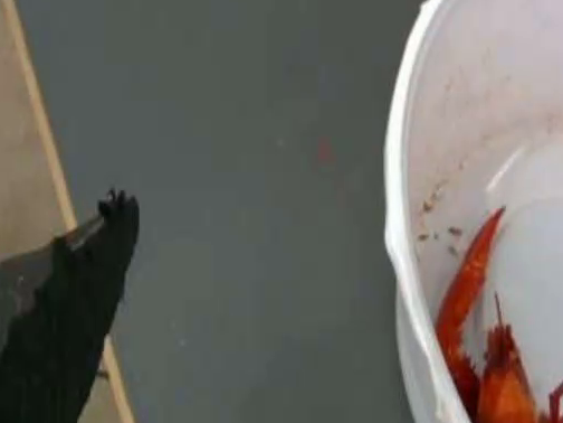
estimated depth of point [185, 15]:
12.5 in
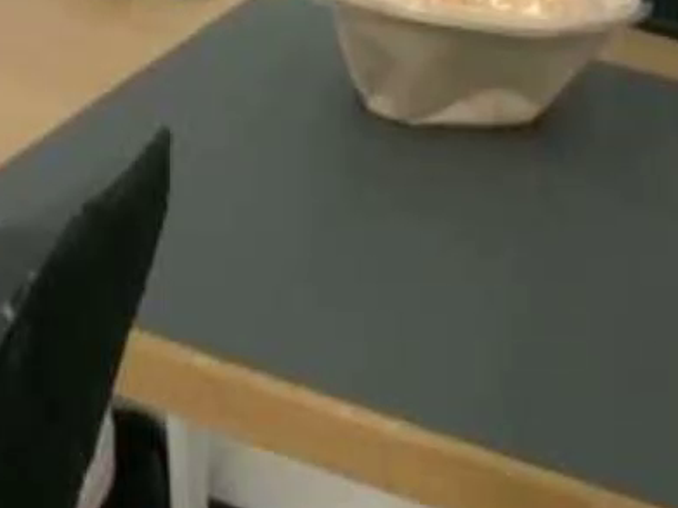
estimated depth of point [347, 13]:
17.7 in
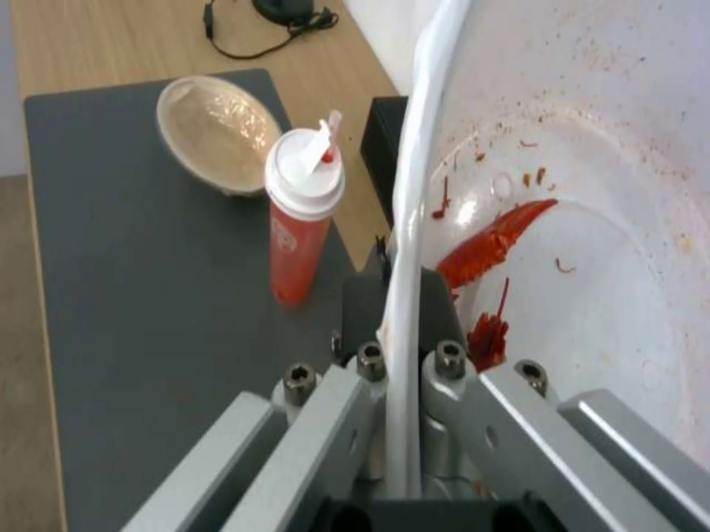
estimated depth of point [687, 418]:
6.7 in
